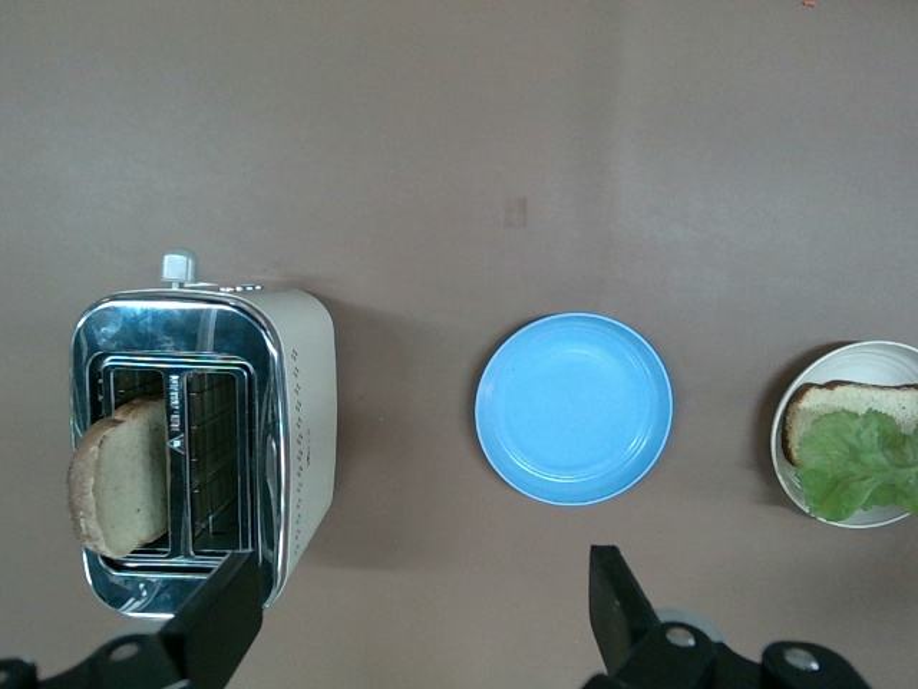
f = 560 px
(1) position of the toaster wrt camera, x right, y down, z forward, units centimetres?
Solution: (-15.7, 0.5, 38.5)
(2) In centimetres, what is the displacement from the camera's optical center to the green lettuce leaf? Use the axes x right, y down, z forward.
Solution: (39.6, 11.0, 55.6)
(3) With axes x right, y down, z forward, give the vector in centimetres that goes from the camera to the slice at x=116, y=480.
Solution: (-23.5, 8.8, 37.4)
